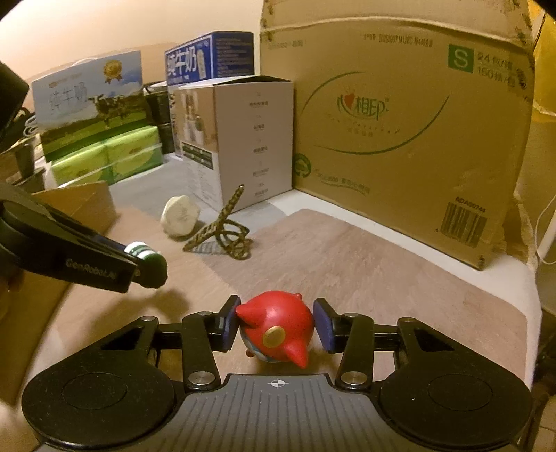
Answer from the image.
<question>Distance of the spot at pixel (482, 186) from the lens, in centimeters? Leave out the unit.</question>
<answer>21.6</answer>
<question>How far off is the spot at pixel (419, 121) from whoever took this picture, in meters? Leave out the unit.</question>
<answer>0.237</answer>
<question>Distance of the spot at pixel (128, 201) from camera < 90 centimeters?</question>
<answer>Yes.</answer>
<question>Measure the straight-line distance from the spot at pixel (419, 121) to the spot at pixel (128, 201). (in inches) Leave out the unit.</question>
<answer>18.4</answer>
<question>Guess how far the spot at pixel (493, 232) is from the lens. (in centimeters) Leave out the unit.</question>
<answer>22.5</answer>
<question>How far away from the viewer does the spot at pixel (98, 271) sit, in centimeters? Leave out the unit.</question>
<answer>12.3</answer>
